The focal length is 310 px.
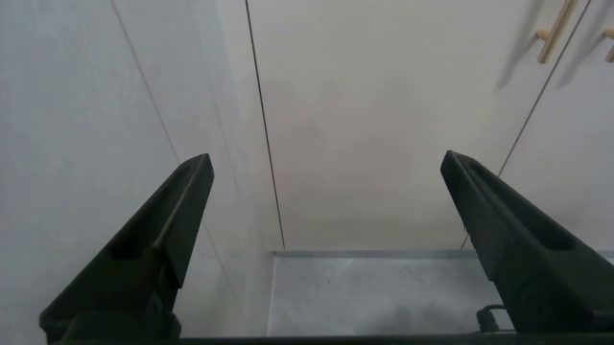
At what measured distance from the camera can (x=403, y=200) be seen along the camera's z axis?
61.3 cm

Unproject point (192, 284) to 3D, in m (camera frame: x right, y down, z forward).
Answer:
(-0.105, 0.098, 0.289)

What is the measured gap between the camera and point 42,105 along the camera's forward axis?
0.133 metres

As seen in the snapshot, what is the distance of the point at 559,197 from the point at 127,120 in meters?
0.666

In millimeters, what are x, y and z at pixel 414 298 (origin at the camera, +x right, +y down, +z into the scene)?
(253, 284, 735)

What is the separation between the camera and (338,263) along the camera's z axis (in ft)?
2.614

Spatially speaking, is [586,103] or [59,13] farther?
[586,103]

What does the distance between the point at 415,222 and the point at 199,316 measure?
48.3 cm

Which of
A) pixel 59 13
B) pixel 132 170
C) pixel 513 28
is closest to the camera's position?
pixel 59 13

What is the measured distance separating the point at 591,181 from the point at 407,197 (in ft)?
0.965

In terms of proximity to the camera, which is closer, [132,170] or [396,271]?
[132,170]

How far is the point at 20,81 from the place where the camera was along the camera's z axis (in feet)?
0.407

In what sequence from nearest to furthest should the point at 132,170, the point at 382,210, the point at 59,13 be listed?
the point at 59,13 → the point at 132,170 → the point at 382,210

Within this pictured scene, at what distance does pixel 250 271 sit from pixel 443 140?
0.384 meters

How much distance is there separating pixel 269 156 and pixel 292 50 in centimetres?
19.7

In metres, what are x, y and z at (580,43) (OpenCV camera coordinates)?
(0.326, -0.160, 0.372)

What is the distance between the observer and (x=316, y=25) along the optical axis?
1.289ft

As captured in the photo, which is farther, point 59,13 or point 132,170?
point 132,170

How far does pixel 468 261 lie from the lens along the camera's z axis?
80.8 centimetres

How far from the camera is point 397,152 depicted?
0.529 metres

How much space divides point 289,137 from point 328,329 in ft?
1.444

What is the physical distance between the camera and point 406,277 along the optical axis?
2.531 feet

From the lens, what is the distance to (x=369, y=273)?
776mm
